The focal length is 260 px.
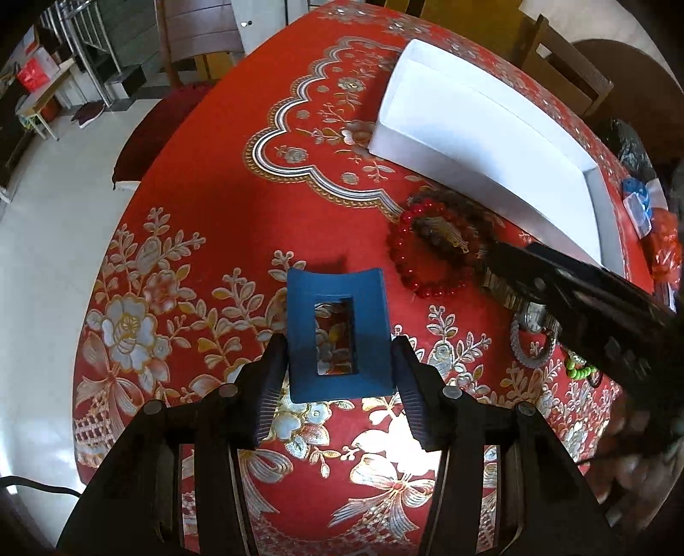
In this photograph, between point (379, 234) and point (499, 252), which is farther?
point (379, 234)

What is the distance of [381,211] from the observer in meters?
0.174

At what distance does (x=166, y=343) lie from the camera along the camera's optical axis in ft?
0.439

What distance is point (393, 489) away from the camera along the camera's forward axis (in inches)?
5.13

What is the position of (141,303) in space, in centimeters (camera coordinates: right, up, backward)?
(-12.8, -1.5, -13.6)

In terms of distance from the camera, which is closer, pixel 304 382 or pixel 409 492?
pixel 304 382

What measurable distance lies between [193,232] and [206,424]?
0.429 feet

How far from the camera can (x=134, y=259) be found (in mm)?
142

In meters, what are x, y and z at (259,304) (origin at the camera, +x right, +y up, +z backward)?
(-0.046, -0.014, -0.148)

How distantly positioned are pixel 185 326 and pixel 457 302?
0.176m

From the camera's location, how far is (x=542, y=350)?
0.553 feet

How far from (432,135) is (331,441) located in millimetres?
247

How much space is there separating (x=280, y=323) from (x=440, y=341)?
0.101 meters

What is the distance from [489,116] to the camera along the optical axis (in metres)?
0.226

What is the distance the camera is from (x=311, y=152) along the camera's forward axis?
0.586 feet

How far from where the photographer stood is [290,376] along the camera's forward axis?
4.23 inches
